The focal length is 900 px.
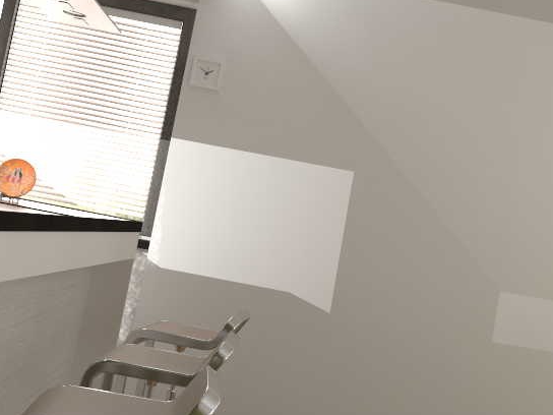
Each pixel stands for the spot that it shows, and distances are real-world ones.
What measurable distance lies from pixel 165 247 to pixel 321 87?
1315mm

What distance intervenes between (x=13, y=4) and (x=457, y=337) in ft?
11.1

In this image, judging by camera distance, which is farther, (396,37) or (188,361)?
(396,37)

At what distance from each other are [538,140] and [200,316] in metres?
2.25

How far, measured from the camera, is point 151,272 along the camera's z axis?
5293 mm

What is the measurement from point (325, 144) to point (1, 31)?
214 centimetres

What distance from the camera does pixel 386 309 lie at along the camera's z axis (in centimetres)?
528

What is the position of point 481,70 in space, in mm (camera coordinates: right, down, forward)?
(1221, -815, 5317)

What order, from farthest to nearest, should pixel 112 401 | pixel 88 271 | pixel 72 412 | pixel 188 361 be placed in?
1. pixel 88 271
2. pixel 188 361
3. pixel 112 401
4. pixel 72 412

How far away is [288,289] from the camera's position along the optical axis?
5287mm

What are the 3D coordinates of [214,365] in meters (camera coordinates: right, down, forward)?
(-0.19, 0.48, 2.76)

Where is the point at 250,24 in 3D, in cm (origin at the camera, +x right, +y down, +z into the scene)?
(-15, -108, 533)

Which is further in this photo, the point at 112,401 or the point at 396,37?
the point at 396,37

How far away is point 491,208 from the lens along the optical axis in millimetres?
5294

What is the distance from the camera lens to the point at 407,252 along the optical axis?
529 cm

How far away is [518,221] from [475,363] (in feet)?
2.87

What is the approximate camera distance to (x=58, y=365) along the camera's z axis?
4422mm

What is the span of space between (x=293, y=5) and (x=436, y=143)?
118 cm

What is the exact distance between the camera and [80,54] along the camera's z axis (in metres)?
5.65

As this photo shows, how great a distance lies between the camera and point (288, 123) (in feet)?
17.4

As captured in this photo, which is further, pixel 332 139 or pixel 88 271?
pixel 332 139

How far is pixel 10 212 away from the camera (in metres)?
2.46

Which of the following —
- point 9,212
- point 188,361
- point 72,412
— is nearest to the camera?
point 72,412
